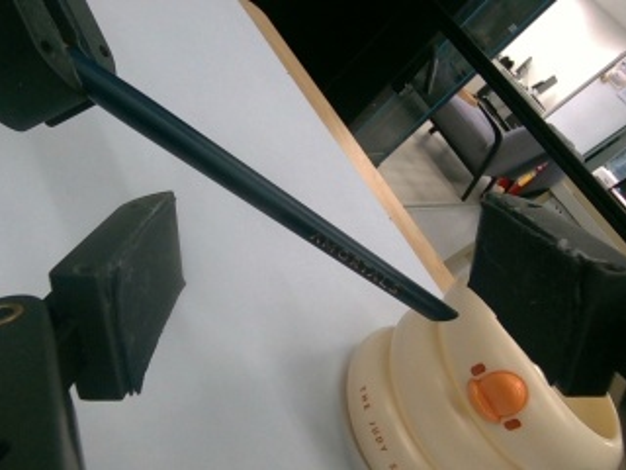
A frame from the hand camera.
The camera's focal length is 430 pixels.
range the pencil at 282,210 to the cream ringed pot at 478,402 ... 12 cm
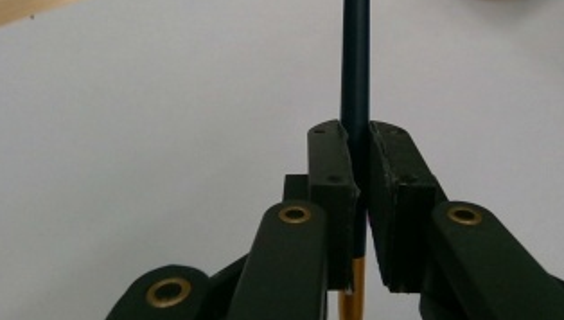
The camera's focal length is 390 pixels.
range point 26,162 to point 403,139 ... 21 cm
